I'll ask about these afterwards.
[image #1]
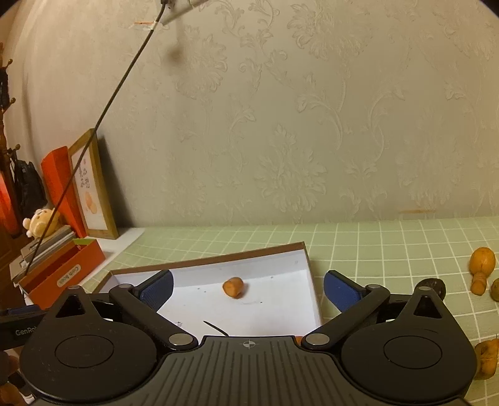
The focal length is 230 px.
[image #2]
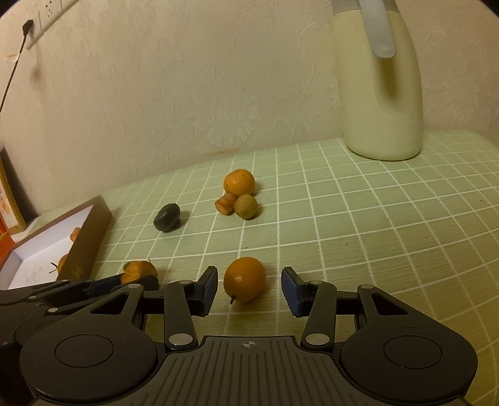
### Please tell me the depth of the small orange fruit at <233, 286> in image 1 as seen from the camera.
0.285 metres

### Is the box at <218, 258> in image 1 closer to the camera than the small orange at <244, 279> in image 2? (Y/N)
N

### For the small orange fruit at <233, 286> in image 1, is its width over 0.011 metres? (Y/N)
Y

